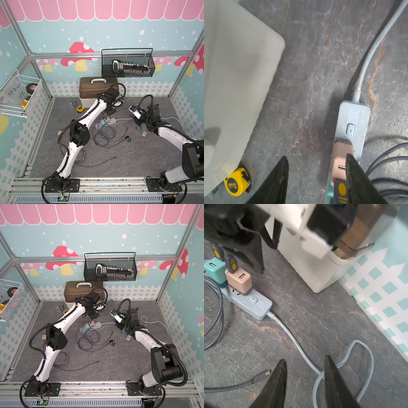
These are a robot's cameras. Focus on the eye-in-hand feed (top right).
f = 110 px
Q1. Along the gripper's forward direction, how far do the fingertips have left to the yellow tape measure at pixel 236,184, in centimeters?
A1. 8.9 cm

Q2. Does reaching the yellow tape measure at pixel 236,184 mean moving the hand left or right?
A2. Left

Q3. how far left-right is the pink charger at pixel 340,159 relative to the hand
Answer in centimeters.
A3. 3.0 cm to the right

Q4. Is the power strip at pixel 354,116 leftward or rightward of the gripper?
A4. Right

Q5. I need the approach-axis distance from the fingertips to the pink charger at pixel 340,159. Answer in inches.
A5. 1.2 in

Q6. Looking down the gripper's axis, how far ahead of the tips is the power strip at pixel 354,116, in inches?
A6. 3.1 in

